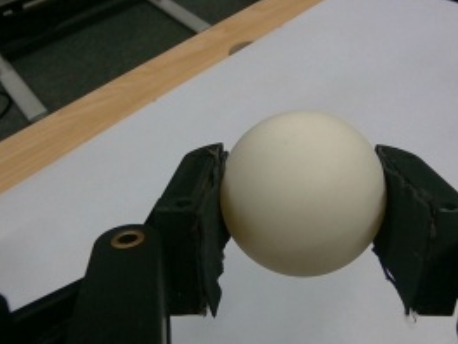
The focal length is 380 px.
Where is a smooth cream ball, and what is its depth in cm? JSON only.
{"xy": [302, 188], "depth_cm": 8.1}
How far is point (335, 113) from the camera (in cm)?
39.0
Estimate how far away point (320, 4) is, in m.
0.53
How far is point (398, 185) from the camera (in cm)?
8.7
